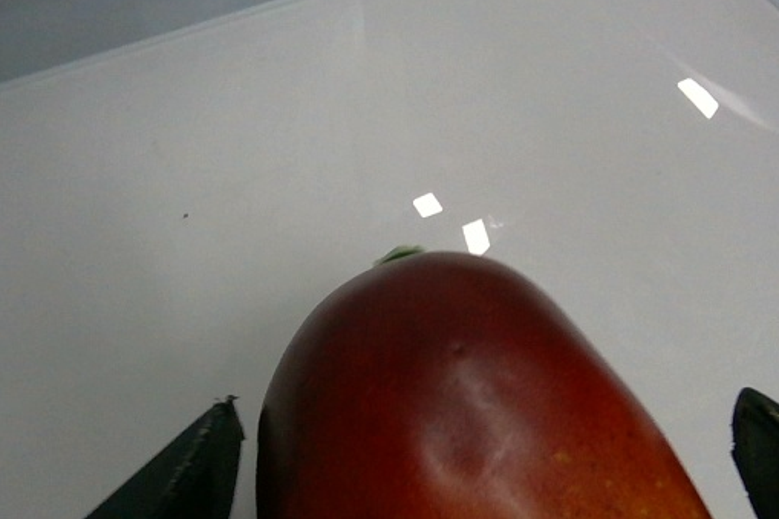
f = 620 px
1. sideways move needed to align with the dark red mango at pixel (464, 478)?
0.5 centimeters to the left, approximately.
